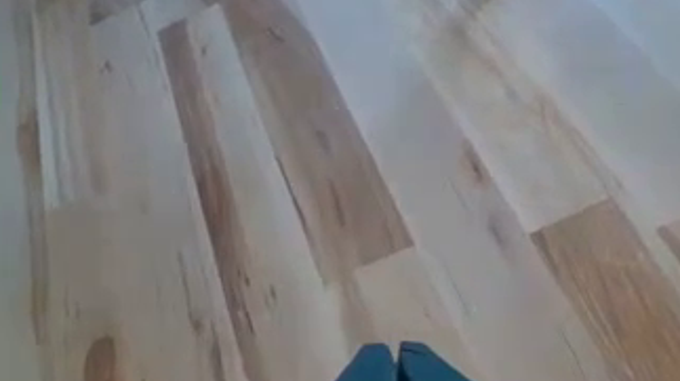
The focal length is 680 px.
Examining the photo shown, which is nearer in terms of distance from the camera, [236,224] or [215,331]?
[215,331]

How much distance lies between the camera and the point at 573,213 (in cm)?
28.5

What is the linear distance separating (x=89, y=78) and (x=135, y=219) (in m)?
0.132

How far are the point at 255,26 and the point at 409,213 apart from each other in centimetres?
17.8

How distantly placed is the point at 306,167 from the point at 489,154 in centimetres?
8.9

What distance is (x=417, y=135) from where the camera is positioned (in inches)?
13.16

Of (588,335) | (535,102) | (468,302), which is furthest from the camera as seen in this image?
(535,102)

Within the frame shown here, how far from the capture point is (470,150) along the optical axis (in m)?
0.320

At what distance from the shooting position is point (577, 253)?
0.898 feet

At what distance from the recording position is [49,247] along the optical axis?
361 millimetres

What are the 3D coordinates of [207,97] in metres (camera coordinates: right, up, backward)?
(-0.076, 0.052, -0.395)

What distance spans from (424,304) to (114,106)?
23.9cm

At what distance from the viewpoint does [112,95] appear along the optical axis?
1.384 ft

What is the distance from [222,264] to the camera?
32.1cm

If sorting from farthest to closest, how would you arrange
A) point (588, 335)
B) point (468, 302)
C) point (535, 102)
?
point (535, 102), point (468, 302), point (588, 335)

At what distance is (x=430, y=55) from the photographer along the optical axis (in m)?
0.364

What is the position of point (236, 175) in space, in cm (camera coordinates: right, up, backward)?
(-5.3, 0.7, -35.3)

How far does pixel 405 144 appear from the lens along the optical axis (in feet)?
1.094

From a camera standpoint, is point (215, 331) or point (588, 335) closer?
point (588, 335)

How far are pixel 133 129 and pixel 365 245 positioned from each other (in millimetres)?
170

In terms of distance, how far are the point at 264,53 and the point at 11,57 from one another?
0.199m

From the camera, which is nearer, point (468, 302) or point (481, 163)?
point (468, 302)

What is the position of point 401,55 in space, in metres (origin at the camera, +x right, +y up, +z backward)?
(0.032, 0.070, -0.370)
